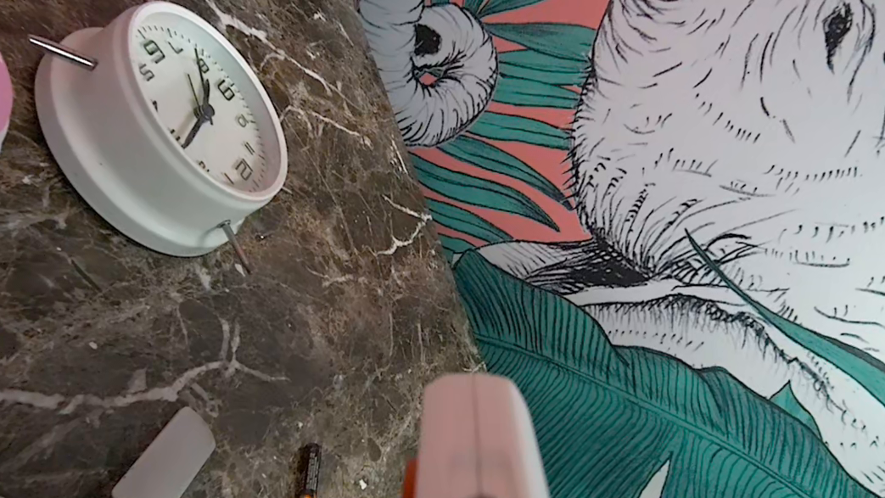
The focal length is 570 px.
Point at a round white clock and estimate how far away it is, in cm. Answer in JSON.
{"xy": [159, 122], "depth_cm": 24.8}
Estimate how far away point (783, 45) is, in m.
0.61
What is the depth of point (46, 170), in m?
0.25
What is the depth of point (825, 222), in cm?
62.2
